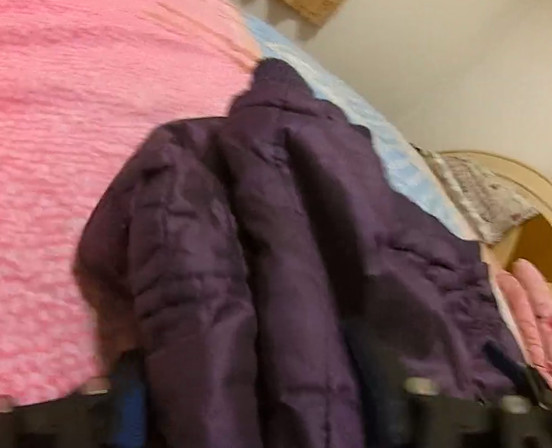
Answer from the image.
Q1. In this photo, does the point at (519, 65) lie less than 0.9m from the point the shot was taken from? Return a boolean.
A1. False

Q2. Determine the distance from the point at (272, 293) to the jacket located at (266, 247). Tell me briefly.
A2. Roughly 0.015m in a straight line.

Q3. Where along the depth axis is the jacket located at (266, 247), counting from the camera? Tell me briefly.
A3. The depth is 0.103m.

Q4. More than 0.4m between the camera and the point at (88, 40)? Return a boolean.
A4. False

